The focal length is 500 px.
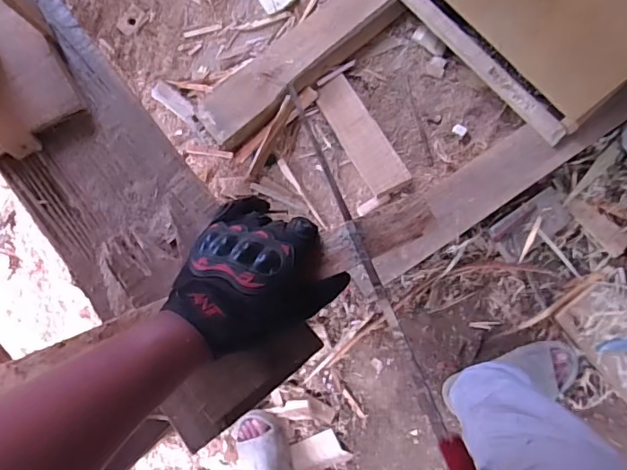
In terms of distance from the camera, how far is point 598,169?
1.16 m

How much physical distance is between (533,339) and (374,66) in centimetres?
73.5

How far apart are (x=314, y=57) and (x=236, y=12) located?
269 mm

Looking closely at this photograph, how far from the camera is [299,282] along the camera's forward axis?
0.44m

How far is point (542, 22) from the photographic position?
0.93 m

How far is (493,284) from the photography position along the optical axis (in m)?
1.15

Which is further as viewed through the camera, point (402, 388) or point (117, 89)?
point (402, 388)

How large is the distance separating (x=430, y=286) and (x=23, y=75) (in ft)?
2.92

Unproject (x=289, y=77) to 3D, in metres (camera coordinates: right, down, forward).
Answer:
(-0.055, -0.360, 1.153)

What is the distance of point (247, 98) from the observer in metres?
1.16

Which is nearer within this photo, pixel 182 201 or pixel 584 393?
pixel 182 201

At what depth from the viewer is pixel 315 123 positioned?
3.945 feet

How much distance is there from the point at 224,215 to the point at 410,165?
81.4 centimetres

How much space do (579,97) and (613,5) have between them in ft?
0.85

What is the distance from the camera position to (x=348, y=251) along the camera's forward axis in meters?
0.47

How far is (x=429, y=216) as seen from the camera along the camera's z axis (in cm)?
47.6

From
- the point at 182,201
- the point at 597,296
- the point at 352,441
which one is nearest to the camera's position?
the point at 182,201

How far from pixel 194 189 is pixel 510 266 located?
87.6 centimetres

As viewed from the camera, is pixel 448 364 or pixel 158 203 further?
pixel 448 364

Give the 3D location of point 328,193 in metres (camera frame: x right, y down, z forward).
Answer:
(0.036, -0.099, 1.195)

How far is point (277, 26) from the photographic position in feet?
4.13

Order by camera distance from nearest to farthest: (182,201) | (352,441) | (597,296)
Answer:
(182,201), (597,296), (352,441)

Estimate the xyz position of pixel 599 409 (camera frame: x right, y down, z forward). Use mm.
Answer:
(627, 382, 1097)
